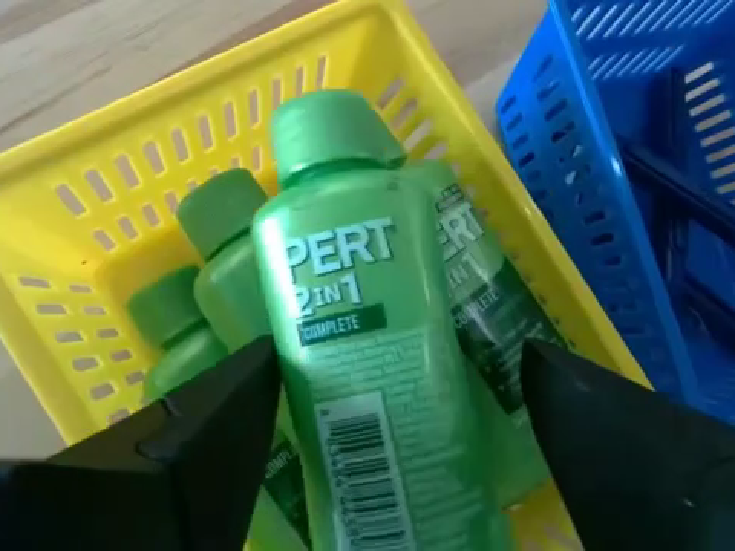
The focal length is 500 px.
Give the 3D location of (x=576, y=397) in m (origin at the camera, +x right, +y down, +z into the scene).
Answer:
(0.034, 0.020, 0.081)

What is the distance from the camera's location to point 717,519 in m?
0.055

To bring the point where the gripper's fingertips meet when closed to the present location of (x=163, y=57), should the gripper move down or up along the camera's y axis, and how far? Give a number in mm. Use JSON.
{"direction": "up", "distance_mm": 81}

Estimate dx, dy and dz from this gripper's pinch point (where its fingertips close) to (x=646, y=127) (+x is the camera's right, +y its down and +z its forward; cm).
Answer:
(10.6, -7.9, 9.3)

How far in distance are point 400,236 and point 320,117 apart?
0.029 m

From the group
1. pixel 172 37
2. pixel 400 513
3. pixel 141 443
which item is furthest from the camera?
pixel 172 37

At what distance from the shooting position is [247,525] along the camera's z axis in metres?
0.083

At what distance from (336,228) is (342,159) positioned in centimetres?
1.5

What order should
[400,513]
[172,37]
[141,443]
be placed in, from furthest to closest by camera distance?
[172,37] → [400,513] → [141,443]

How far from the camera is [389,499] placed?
8.7 centimetres

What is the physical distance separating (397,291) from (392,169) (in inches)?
1.06

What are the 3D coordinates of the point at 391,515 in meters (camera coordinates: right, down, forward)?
(0.004, 0.042, 0.087)

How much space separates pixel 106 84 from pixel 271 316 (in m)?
0.089

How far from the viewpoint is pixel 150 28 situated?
0.448 ft

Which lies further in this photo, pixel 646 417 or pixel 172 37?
pixel 172 37

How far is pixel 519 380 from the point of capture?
3.97 inches

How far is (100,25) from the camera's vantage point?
133mm

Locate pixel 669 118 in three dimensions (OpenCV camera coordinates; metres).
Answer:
(0.121, -0.063, 0.200)

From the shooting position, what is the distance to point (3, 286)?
8.0cm

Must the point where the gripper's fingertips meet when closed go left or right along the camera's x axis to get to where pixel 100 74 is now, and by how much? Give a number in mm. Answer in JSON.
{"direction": "left", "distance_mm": 79}

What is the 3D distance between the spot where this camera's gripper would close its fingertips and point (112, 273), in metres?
0.079

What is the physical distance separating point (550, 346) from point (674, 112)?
15.7cm

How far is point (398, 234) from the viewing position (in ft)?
0.292

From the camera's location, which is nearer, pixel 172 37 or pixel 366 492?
pixel 366 492

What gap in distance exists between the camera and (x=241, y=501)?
0.260ft

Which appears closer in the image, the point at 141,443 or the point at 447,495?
the point at 141,443

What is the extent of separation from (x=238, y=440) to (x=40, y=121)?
10.5 cm
